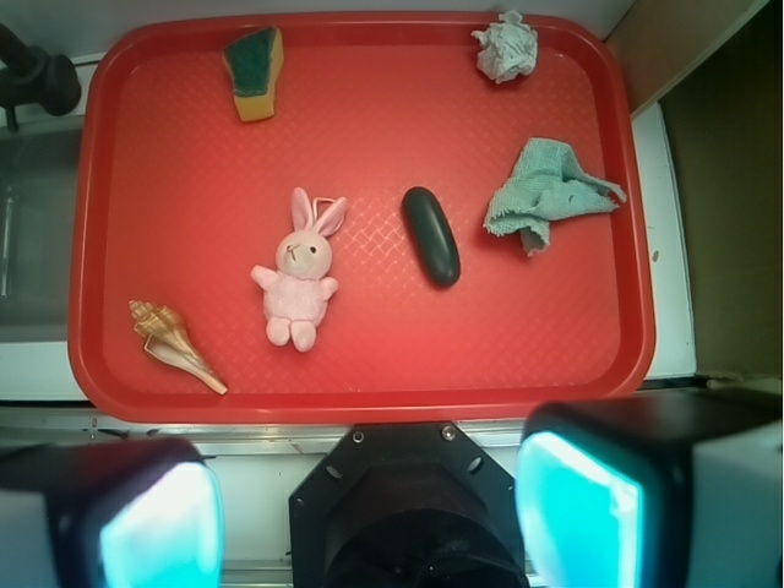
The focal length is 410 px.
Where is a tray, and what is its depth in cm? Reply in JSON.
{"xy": [86, 245], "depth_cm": 29.3}
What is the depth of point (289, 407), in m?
0.283
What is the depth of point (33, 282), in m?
0.314
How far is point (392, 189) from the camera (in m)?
0.314
